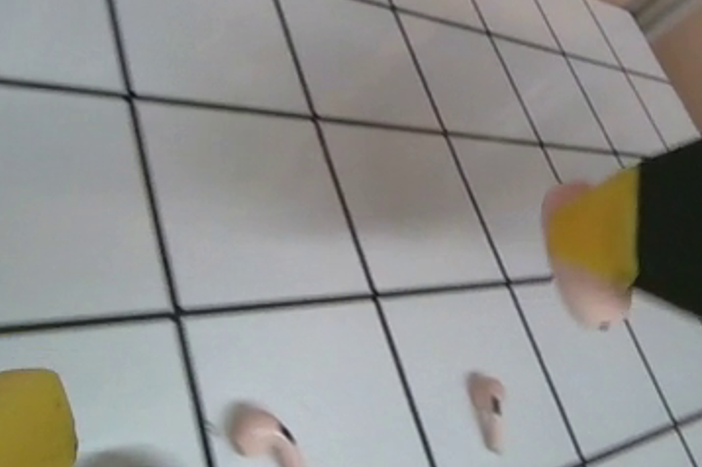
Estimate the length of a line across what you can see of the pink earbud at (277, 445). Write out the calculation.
Real size ≈ 2.9 cm
Edges: (234, 422), (305, 460)
Apparent size = √((305 - 234)² + (460 - 422)²) = 81 px
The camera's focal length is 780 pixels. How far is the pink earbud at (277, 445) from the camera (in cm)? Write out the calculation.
Distance = focal length · real size / apparent size = 780 · 2.9 / 81 = 27.9 cm
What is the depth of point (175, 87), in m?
0.35
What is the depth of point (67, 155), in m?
0.30
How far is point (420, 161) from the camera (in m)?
0.45
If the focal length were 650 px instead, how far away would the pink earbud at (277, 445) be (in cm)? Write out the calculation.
Distance = focal length · real size / apparent size = 650 · 2.9 / 81 = 23.3 cm
